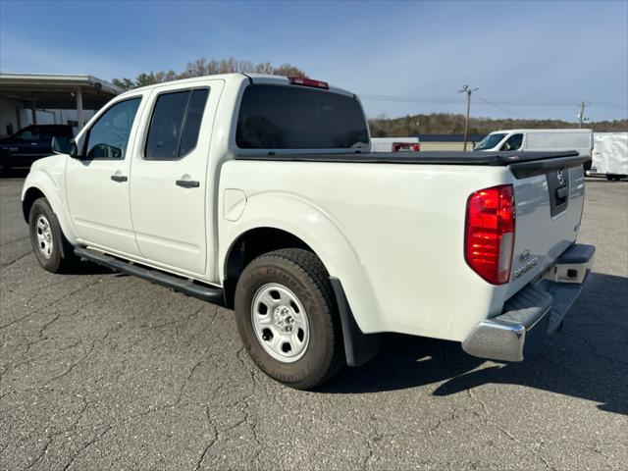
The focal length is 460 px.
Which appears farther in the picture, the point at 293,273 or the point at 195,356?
the point at 195,356

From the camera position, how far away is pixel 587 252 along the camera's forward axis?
10.7 ft

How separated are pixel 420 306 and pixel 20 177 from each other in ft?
66.5

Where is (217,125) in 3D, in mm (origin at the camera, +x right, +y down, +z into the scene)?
(-672, -767, 3188)

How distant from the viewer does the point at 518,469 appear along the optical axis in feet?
7.34

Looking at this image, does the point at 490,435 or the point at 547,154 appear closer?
the point at 490,435

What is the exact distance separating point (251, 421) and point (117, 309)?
7.18 ft

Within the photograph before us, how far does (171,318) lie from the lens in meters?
4.01

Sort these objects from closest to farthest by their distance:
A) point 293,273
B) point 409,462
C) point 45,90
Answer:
point 409,462, point 293,273, point 45,90

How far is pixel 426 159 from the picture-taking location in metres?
2.29

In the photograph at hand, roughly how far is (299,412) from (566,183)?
88.1 inches

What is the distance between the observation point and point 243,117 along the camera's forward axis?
331 cm

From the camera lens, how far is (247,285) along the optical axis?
2.98 metres

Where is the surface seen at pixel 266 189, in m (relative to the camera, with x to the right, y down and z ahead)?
(-0.30, -0.28, 2.86)

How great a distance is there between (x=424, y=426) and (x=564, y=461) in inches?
27.4

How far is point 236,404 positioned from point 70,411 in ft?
3.15

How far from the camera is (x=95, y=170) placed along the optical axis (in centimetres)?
416

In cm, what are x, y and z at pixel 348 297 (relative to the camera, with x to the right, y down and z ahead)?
(19, 35, 255)

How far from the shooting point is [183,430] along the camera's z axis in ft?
8.24

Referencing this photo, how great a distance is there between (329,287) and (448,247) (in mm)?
763

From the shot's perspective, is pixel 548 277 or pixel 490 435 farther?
pixel 548 277

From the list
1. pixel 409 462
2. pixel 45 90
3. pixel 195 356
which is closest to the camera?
pixel 409 462

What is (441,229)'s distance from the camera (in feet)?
7.24
